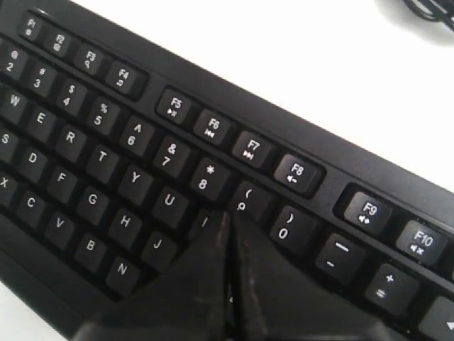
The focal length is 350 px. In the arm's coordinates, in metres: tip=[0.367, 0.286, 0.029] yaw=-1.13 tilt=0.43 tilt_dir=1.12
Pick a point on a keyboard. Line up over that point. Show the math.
Keyboard: at (128, 142)
Going straight down, the gripper lands at: (243, 240)
Error right in the picture ≈ -0.053 m
Error up in the picture ≈ 0.038 m
Picture right, in the arm's axes = (cos(yaw), sin(yaw)) = (cos(-1.13), sin(-1.13)) = (0.427, -0.904)
Picture up, in the arm's axes = (-sin(yaw), cos(yaw)) = (0.904, 0.427)
Move = error right × picture right + error up × picture up = -0.053 × (0.427, -0.904) + 0.038 × (0.904, 0.427) = (0.012, 0.064) m
Goal = tip + move = (0.367, 0.286) + (0.012, 0.064) = (0.379, 0.350) m
Length of the move = √(0.012² + 0.064²) = 0.065 m
Lined up before moving (within 0.02 m)? 0.065 ≥ 0.02, so no
